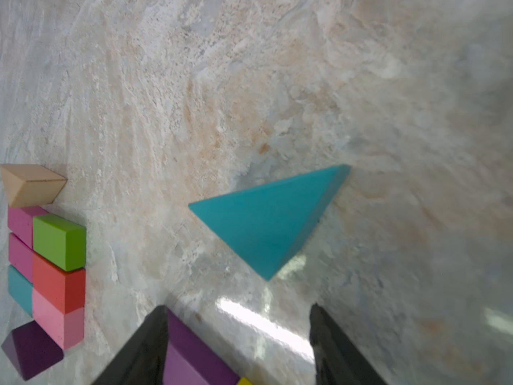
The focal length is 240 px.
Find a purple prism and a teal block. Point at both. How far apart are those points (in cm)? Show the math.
Purple prism: at (33, 352), depth ≈ 21.1 cm
Teal block: at (19, 285), depth ≈ 23.6 cm
Gap in the image plane ≈ 5.6 cm
Depth gap = 23.6 − 21.1 = 2.5 cm
Distance = √(gap in the image plane² + depth gap²) = √(5.6² + 2.5²) = 6.1 cm
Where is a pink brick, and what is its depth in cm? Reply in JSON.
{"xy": [62, 326], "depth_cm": 18.9}
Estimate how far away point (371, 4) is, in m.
0.086
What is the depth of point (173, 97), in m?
0.139
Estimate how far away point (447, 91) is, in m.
0.076
